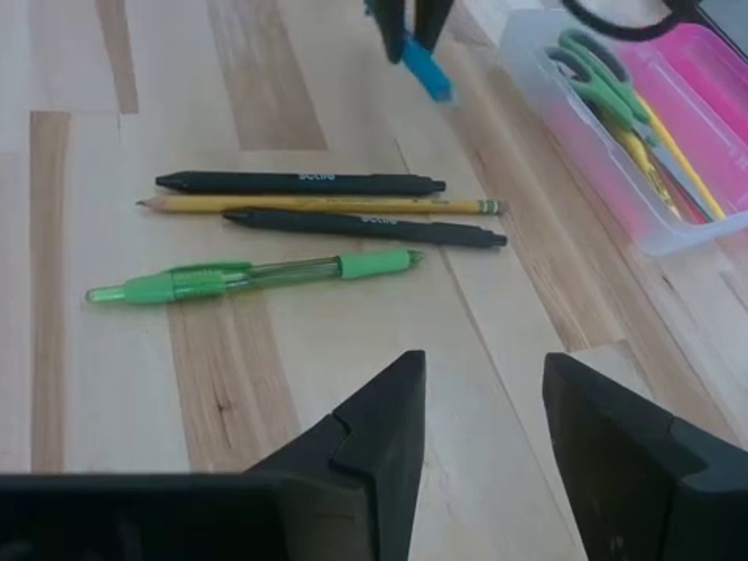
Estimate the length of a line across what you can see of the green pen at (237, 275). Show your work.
True size ~ 14.2 cm
Edge pixels: (86, 296), (419, 252)
Apparent size = sqrt((419 - 86)**2 + (296 - 252)**2) = 336 px
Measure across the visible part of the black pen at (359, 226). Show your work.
True size ~ 14.5 cm
Edge pixels: (223, 215), (506, 239)
Apparent size = sqrt((506 - 223)**2 + (239 - 215)**2) = 284 px
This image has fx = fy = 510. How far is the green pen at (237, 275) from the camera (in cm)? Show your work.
Depth = focal length * true size / apparent size = 510 * 14.2 / 336 = 21.6 cm
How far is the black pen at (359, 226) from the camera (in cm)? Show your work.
Depth = focal length * true size / apparent size = 510 * 14.5 / 284 = 26.0 cm
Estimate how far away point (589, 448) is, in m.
0.082
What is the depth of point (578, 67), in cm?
39.1
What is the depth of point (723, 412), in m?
0.279
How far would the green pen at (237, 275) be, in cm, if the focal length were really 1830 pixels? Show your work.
Depth = focal length * true size / apparent size = 1830 * 14.2 / 336 = 77.3 cm
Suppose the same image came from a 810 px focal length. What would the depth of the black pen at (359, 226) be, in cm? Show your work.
Depth = focal length * true size / apparent size = 810 * 14.5 / 284 = 41.4 cm
